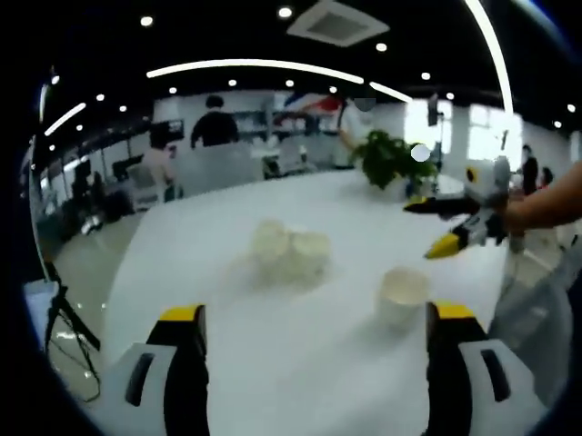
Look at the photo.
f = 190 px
<question>Tell me the distance between the camera and the big white bench located at (227,355). I need it in mm. Roughly is fine.</question>
<answer>214</answer>
<question>Of the two, the spot at pixel (353,316) and the potted plant located at (391,160), which is closest to the camera?</question>
<answer>spot at pixel (353,316)</answer>
<question>How far away from the viewer does the spot at pixel (336,288) sit, in mm? Roughly is fine.</question>
<answer>353</answer>
<question>How much farther from the camera is the spot at pixel (348,185) than the spot at pixel (406,296), in mm? Roughly is fine.</question>
<answer>814</answer>
